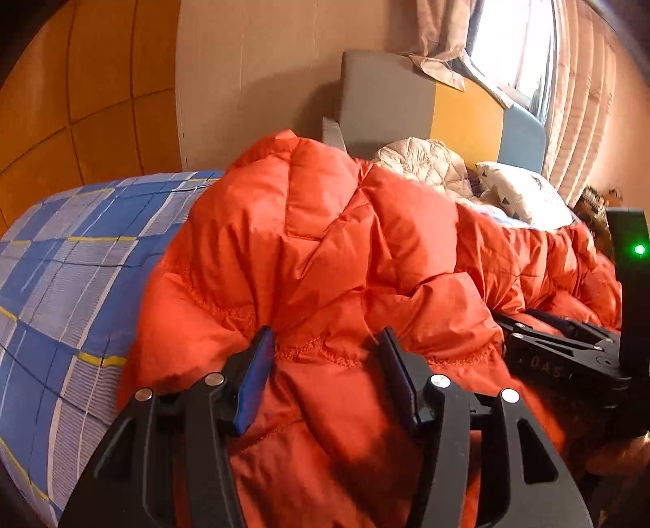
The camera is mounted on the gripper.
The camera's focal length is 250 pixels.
Find the distance between point x=276, y=429 and the camera. No need to be exact. 3 inches from the camera.
Is point x=127, y=175 less than 10 inches away from where the picture was taken? no
checking depth order, point x=238, y=216 or point x=252, y=348 nearer the camera? point x=252, y=348
Point x=475, y=398 is less than 6 inches from camera, true? yes
I'd like the distance from the camera to point x=241, y=387. No need to be exact. 3 inches, roughly.
Distance of point x=178, y=396 relative to point x=241, y=387? No need to be exact. Straight line: 1 inch.
